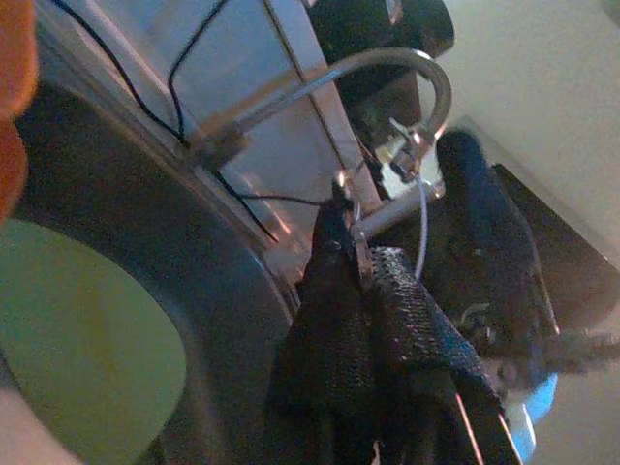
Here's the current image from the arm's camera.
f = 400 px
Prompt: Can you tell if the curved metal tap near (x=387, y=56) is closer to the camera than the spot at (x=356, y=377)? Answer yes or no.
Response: no

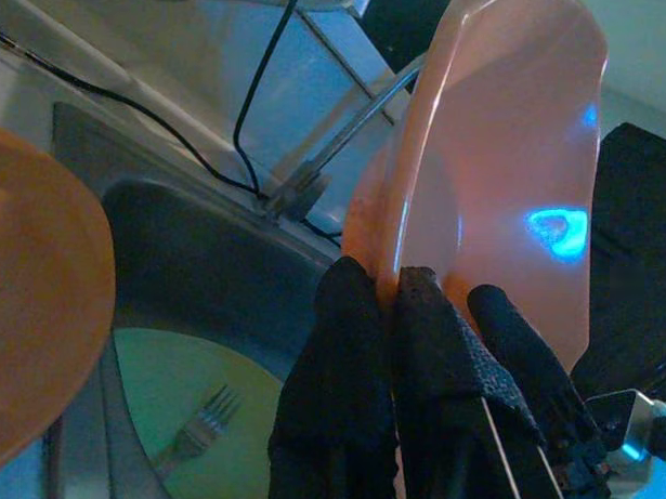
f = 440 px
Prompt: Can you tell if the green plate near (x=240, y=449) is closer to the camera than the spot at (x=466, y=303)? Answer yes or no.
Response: no

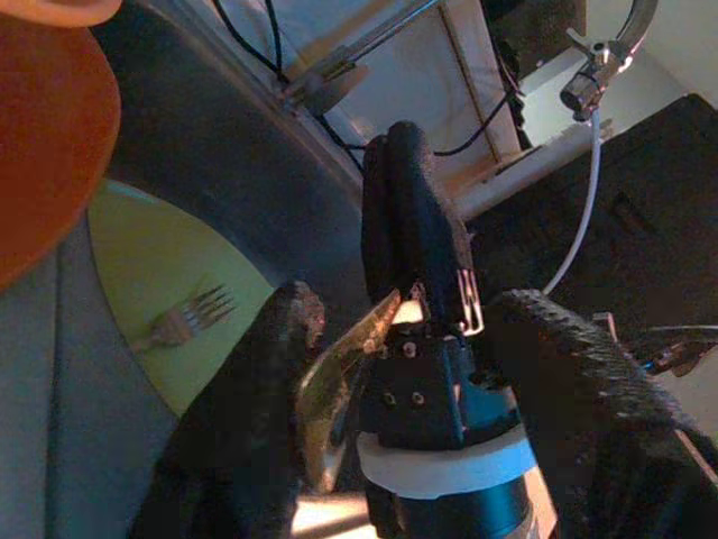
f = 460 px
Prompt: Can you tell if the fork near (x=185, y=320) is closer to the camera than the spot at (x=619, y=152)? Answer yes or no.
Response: yes

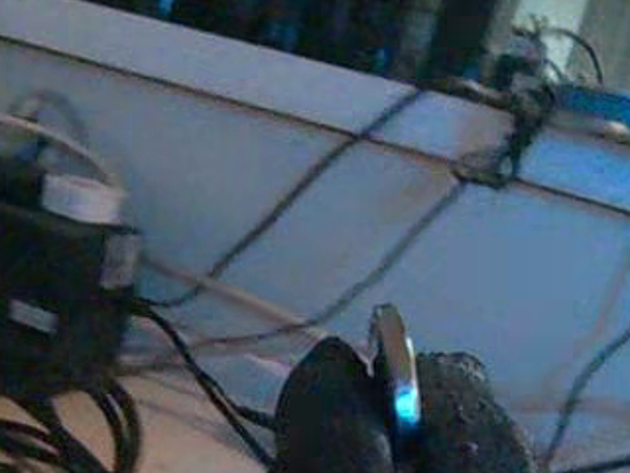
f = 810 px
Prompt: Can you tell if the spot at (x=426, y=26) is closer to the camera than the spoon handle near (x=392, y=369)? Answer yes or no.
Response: no

